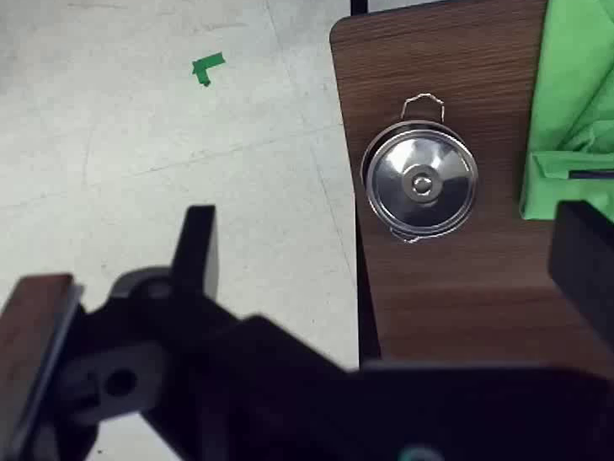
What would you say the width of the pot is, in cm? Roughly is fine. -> Around 11 centimeters
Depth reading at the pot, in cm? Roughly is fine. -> Around 58 centimeters
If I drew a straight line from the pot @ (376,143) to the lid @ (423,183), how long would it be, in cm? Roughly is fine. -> Around 6 centimeters
